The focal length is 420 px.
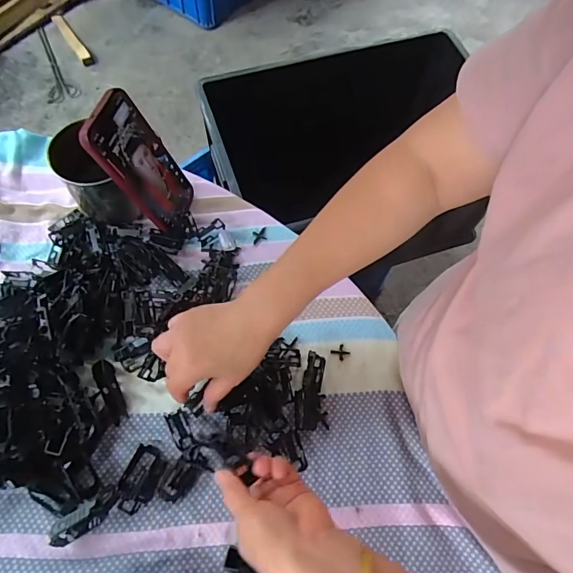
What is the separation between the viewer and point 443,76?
1.063 m

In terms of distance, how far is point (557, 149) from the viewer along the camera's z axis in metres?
0.217

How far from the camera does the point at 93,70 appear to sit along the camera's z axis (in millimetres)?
1870

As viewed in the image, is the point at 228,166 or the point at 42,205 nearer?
the point at 42,205

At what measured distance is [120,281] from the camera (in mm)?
476

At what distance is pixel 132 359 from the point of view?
442 mm

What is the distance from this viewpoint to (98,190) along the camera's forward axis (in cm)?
45.9

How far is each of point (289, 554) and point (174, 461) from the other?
0.175 meters

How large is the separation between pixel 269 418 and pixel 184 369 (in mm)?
118

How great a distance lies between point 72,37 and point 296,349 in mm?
2206

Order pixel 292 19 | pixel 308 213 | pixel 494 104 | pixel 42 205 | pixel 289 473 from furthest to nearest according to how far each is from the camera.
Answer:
1. pixel 292 19
2. pixel 308 213
3. pixel 42 205
4. pixel 289 473
5. pixel 494 104

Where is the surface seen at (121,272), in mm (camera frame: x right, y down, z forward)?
(-189, -16, 478)

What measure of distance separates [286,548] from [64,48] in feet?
7.632

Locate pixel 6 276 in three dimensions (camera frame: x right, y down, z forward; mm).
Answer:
(-323, -12, 482)

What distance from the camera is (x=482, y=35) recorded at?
6.674 ft

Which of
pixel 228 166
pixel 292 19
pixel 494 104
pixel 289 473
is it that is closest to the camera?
pixel 494 104

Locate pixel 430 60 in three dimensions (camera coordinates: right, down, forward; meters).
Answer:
(0.351, -0.551, 1.014)

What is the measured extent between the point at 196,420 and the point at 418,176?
316 mm

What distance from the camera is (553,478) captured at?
197 mm

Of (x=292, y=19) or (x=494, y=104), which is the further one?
(x=292, y=19)

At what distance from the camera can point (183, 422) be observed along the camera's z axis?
0.426 meters

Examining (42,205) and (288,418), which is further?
(42,205)

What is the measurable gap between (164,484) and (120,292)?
21.0 cm
